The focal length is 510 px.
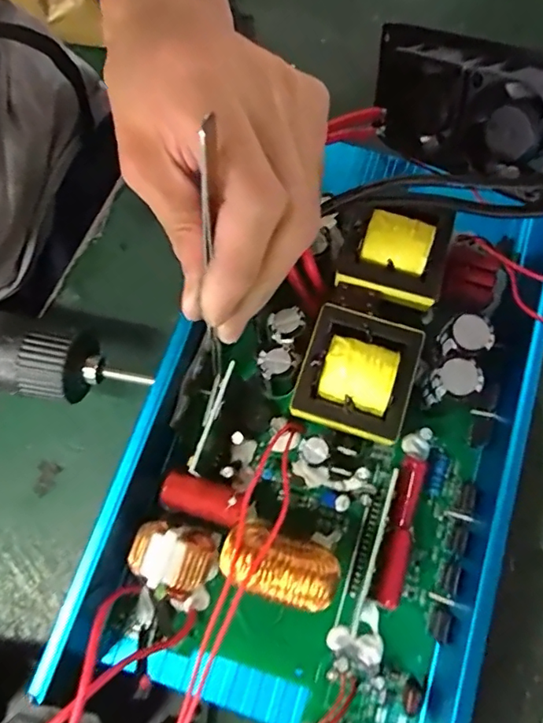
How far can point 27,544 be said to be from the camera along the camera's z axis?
244mm

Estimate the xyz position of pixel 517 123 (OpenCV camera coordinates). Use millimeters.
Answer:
(91, -88, 178)

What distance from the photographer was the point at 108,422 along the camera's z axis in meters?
0.252

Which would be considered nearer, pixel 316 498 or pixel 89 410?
pixel 316 498

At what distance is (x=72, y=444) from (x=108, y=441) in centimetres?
1.7

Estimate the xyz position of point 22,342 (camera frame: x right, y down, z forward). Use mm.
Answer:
(-99, -8, 213)

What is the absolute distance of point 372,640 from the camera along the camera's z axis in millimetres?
200

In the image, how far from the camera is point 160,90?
6.18 inches

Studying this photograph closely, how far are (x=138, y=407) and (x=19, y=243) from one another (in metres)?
0.206

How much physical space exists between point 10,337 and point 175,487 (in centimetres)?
9.0

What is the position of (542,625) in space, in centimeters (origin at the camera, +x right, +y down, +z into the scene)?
(11.6, 11.2, 21.5)

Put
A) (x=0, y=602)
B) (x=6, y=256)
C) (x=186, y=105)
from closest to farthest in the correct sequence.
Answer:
(x=186, y=105) < (x=0, y=602) < (x=6, y=256)

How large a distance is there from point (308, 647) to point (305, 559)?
55 mm

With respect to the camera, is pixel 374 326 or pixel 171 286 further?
pixel 171 286

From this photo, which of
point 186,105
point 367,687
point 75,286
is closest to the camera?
point 186,105

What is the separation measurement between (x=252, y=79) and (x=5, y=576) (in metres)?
0.231

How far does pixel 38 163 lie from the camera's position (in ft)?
1.254

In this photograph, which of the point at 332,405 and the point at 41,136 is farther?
the point at 41,136

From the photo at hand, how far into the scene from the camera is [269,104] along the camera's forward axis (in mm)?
162

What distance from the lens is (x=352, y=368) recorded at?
199 mm

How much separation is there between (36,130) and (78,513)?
11.24 inches

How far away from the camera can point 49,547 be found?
0.799ft

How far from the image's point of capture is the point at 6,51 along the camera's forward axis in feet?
1.208
